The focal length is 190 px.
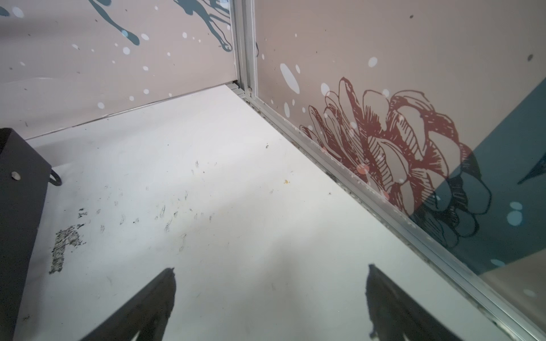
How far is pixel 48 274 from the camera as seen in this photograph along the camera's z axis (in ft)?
0.570

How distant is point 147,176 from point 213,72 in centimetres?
28.6

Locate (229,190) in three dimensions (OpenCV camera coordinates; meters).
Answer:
(-0.053, 0.026, 0.240)

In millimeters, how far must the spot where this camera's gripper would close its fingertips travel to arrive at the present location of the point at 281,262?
96

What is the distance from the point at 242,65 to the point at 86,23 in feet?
0.876

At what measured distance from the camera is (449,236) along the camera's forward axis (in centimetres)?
22.9

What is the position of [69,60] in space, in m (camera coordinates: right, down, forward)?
(-0.322, -0.161, 0.304)

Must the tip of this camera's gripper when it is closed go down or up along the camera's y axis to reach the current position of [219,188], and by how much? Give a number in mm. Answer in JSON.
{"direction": "up", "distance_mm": 27}

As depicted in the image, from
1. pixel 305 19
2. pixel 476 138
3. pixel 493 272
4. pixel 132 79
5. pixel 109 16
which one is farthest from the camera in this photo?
pixel 132 79

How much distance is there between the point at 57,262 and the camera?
180mm

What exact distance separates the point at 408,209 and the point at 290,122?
0.260 meters

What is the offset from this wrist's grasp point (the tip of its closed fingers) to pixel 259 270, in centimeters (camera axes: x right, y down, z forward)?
(-1.2, 3.9, 8.5)

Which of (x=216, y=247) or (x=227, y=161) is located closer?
(x=216, y=247)

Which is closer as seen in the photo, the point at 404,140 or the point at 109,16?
the point at 404,140

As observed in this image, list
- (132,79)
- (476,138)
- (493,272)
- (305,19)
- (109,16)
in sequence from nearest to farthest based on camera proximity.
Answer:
(476,138) < (493,272) < (305,19) < (109,16) < (132,79)

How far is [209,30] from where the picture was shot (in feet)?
1.277

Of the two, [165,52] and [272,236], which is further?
[165,52]

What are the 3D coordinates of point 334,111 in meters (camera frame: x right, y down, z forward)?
(0.100, -0.084, 0.304)

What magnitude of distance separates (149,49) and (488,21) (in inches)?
17.88

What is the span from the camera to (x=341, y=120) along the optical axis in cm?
29.9

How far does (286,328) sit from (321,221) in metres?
0.099

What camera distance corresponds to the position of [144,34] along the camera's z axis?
338mm

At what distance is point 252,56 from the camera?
1.416ft

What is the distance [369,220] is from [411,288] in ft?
0.214

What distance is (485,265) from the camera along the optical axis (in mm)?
208

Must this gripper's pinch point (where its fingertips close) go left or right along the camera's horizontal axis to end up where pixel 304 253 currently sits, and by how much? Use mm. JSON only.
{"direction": "right", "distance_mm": 32}

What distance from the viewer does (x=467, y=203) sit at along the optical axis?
0.202 m
